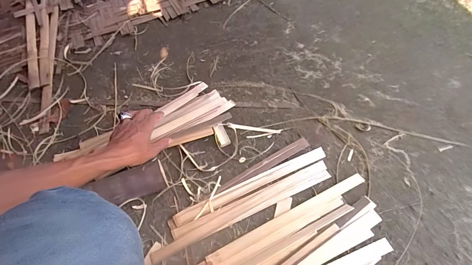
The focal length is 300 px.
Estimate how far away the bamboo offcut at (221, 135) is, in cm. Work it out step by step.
Edges: (216, 125), (225, 146)
Real span ≈ 5.3 cm
Span in the image = √((225 - 216)² + (146 - 125)²) = 23 px
Distance = focal length × real span / span in the image = 300 × 5.3 / 23 = 69.1 cm
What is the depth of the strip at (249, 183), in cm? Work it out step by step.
Edges: (173, 221), (322, 150)
Real span ≈ 34.7 cm
Span in the image = √((322 - 173)² + (221 - 150)²) = 165 px
Distance = focal length × real span / span in the image = 300 × 34.7 / 165 = 63.1 cm
